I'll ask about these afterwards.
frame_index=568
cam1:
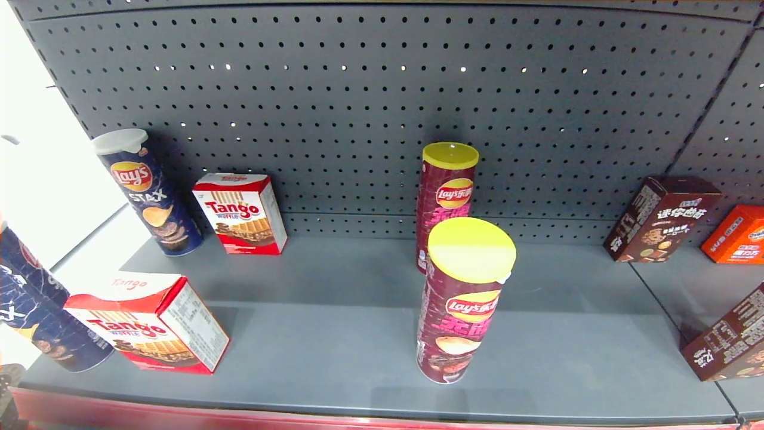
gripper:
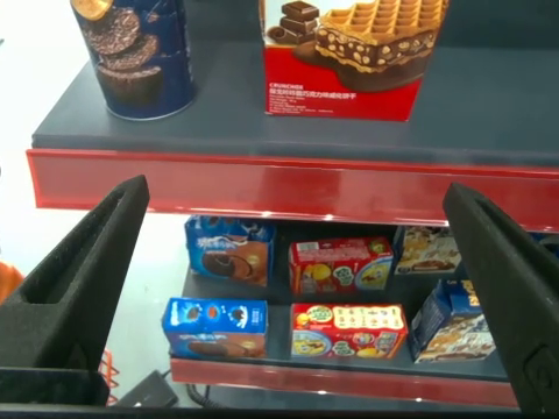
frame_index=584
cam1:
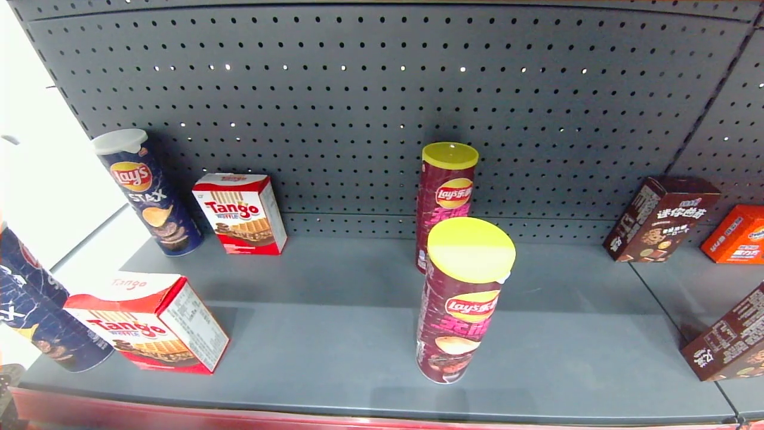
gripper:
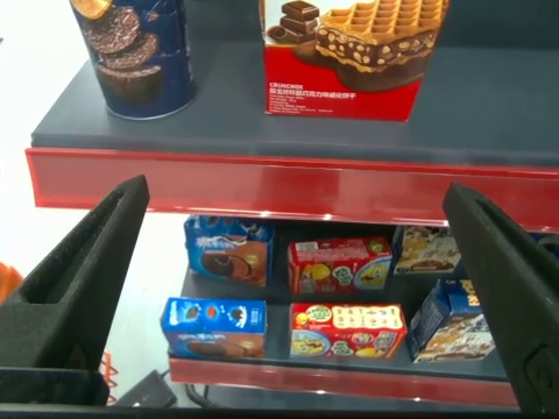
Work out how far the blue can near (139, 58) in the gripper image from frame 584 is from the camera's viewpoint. The blue can near (139, 58) in the gripper image from frame 584 sits 9.1 in from the camera.
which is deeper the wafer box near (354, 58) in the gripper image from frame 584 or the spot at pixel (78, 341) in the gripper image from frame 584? Of the pair the wafer box near (354, 58) in the gripper image from frame 584 and the spot at pixel (78, 341) in the gripper image from frame 584, the one farther out is the wafer box near (354, 58) in the gripper image from frame 584.
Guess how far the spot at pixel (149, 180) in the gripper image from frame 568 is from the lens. The z-distance from the camera to the spot at pixel (149, 180) in the gripper image from frame 568 is 9.8 in.
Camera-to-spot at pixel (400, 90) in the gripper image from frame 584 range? The distance between the lens and the spot at pixel (400, 90) in the gripper image from frame 584 is 9.6 in.
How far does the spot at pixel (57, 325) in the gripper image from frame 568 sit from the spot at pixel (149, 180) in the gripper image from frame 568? The real-world distance between the spot at pixel (149, 180) in the gripper image from frame 568 and the spot at pixel (57, 325) in the gripper image from frame 568 is approximately 7.4 in.
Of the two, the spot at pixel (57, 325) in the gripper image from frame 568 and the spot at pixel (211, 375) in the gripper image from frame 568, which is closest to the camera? Of the spot at pixel (57, 325) in the gripper image from frame 568 and the spot at pixel (211, 375) in the gripper image from frame 568, the shallower in depth is the spot at pixel (57, 325) in the gripper image from frame 568.
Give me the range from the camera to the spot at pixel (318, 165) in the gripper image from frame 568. The photo places the spot at pixel (318, 165) in the gripper image from frame 568 at a depth of 9.5 in.
